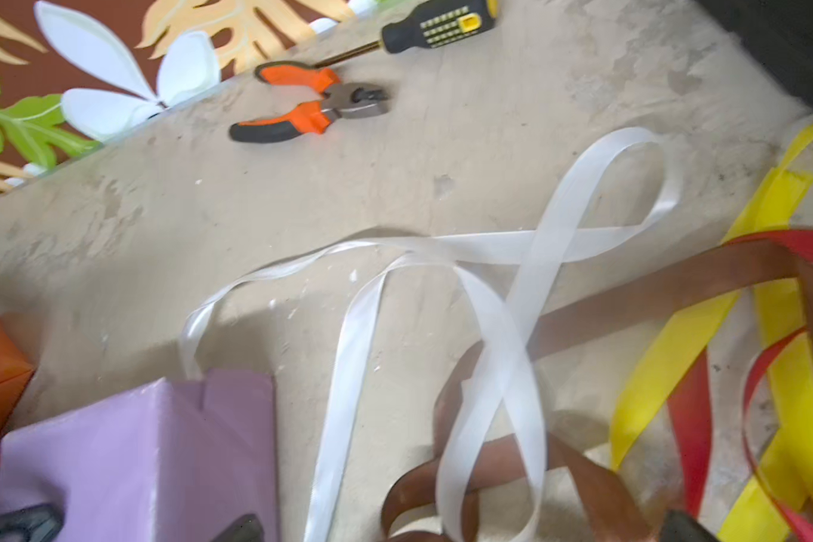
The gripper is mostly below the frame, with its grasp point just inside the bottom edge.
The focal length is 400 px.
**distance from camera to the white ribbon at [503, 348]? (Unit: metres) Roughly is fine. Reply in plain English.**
The depth of the white ribbon at [503, 348] is 0.23 meters.

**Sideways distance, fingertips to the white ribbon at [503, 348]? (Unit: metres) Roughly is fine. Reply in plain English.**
Centering the tool tip on the white ribbon at [503, 348] calls for a sideways translation of 0.02 meters to the right.

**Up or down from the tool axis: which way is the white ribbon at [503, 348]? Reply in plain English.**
In the gripper frame, the vertical direction toward the white ribbon at [503, 348] is down.

